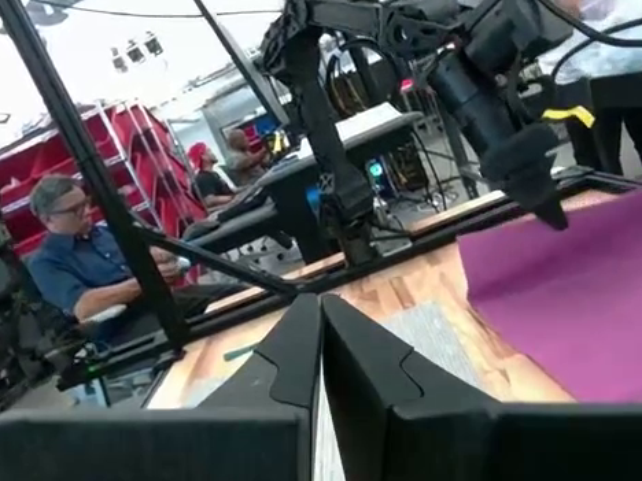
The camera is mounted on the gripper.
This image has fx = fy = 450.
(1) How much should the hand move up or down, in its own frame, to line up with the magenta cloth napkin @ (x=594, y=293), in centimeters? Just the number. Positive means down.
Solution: 14.4
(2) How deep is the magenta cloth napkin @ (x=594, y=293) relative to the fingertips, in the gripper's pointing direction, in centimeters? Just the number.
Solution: 28.9
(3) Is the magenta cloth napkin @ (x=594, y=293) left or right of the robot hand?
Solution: right
